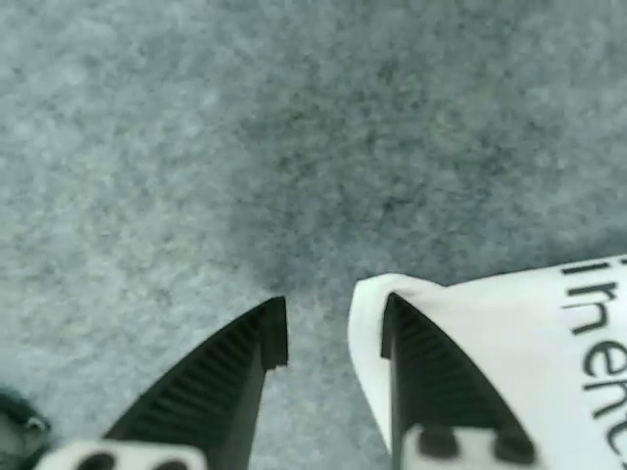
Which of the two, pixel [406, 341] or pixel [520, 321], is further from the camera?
pixel [520, 321]
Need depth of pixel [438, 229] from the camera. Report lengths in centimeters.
roughly 14.5 centimetres
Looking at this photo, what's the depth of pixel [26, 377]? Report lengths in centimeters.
roughly 16.6 centimetres
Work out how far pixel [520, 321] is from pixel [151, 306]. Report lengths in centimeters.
roughly 12.4 centimetres
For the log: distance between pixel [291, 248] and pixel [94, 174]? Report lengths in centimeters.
roughly 6.5 centimetres
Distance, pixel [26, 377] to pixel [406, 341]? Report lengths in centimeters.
roughly 14.2 centimetres
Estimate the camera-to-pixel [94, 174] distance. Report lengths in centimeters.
roughly 13.6 centimetres
